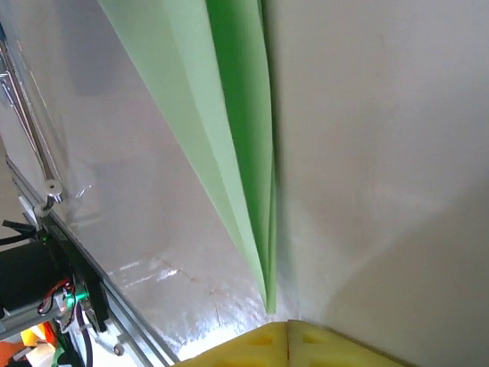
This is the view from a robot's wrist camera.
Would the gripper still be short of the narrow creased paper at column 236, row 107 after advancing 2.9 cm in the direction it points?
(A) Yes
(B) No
(B)
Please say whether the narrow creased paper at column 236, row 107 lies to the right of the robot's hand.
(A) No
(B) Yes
(A)
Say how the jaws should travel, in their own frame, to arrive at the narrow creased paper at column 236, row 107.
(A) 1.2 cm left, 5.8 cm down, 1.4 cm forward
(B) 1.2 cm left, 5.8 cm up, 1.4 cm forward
(B)
